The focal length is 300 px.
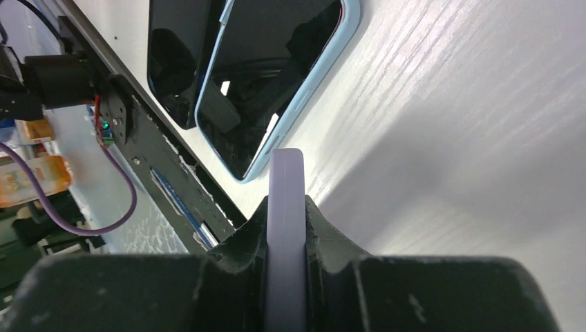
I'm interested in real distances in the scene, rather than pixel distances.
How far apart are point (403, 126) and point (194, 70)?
0.16m

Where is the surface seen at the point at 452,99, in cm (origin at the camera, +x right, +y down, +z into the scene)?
(6.7, -2.8, 12.3)

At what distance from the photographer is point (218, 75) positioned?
20.6 cm

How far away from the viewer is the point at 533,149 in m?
0.11

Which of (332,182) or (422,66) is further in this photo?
(332,182)

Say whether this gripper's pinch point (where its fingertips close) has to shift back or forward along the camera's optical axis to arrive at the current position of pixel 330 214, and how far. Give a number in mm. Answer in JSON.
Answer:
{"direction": "forward", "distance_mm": 40}

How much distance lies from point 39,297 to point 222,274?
0.067ft

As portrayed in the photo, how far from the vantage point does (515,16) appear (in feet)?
0.34

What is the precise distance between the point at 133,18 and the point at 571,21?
0.32 metres

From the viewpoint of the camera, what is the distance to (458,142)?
0.417 ft

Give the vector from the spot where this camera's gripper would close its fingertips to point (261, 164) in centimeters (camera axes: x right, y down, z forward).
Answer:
(-1.9, -1.9, 6.0)

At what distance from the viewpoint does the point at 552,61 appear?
10.0 centimetres

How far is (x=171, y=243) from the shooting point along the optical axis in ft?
1.29

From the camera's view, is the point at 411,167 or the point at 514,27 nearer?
the point at 514,27

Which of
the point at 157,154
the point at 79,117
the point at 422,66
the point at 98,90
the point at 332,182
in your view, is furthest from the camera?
the point at 79,117

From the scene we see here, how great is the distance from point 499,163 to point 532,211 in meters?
0.02

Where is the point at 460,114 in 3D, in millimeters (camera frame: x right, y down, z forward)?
(70, -22, 123)

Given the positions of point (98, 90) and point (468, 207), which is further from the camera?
point (98, 90)

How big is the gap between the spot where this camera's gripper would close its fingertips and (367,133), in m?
0.05

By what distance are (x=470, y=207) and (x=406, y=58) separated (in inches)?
2.82

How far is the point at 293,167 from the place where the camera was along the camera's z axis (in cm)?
10.8

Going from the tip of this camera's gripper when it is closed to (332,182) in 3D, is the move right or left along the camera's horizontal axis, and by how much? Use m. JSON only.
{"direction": "right", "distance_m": 0.026}

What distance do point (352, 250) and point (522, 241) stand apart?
0.09m

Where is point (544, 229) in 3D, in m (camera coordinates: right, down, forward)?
(0.099, 0.024, 0.116)

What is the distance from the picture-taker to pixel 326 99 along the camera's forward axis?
16.4cm

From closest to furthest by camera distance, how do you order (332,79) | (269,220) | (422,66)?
1. (269,220)
2. (422,66)
3. (332,79)

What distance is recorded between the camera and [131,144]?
1.231ft
